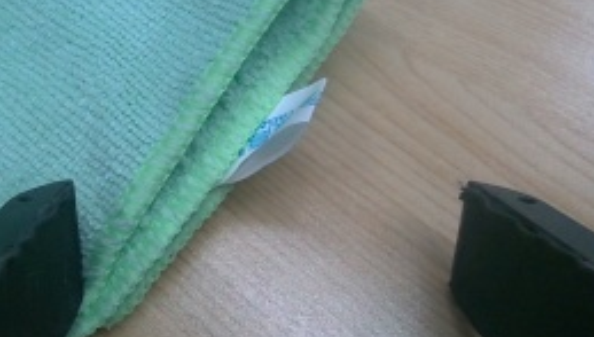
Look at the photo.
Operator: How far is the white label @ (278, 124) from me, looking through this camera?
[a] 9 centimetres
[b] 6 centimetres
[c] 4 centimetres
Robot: a
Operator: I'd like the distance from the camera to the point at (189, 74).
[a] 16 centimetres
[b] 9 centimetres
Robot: b
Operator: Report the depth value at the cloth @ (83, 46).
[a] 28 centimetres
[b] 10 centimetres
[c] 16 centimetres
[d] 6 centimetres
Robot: b
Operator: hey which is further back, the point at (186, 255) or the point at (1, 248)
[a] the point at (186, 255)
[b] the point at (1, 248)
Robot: a
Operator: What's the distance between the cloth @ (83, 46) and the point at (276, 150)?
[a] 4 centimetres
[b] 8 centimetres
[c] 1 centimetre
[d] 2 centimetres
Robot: a
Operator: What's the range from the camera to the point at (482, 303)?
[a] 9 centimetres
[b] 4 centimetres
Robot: a
